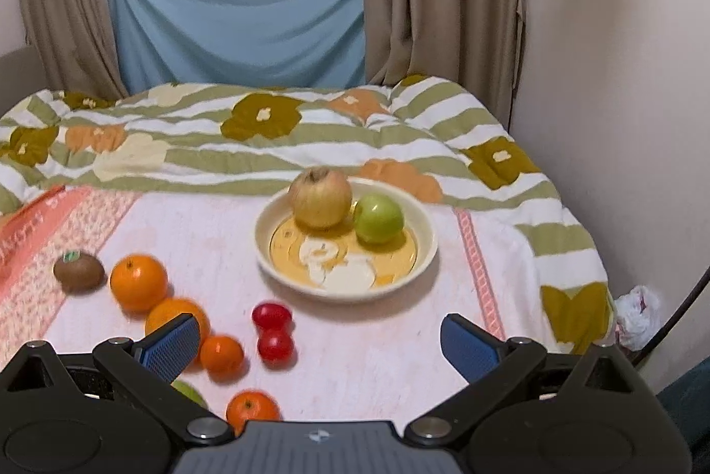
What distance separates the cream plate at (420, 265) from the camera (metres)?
0.365 metres

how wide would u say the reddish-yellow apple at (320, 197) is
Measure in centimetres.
6.9 centimetres

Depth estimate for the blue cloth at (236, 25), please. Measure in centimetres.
144.1 centimetres

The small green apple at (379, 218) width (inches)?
2.2 inches

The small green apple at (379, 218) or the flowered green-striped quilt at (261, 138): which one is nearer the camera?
The small green apple

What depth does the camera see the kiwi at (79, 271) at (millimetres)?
355 millimetres

